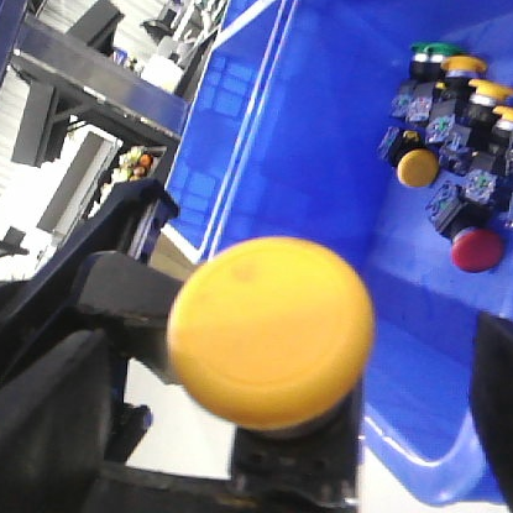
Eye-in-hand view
**How far past the fingertips, in the pointing direction, is the red button at (477, 247)? Roughly is fine. Spell it out.**
Three hundred six millimetres.

**Gripper-frame vertical error to the yellow button at (270, 336)? Roughly is fine. Spell it out.**
Up by thirteen millimetres.

**The red button at (477, 247), left or right of the fingertips, and how much? Roughly is fine. Spell it out.**
Right by one hundred forty-four millimetres.

